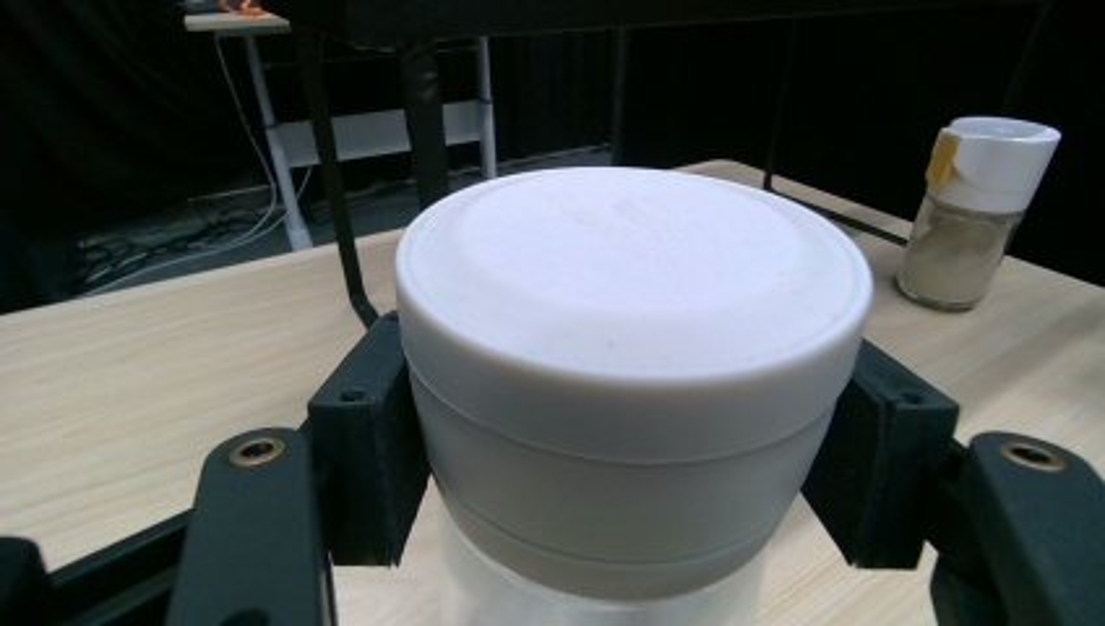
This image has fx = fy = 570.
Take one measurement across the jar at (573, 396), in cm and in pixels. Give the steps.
Actual size ≈ 5.3 cm
Edges: (413, 396), (840, 396)
Size in the image = 840 - 413 = 427 px
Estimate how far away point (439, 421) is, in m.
0.07
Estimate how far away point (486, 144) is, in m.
1.97
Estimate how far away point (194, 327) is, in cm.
41.7
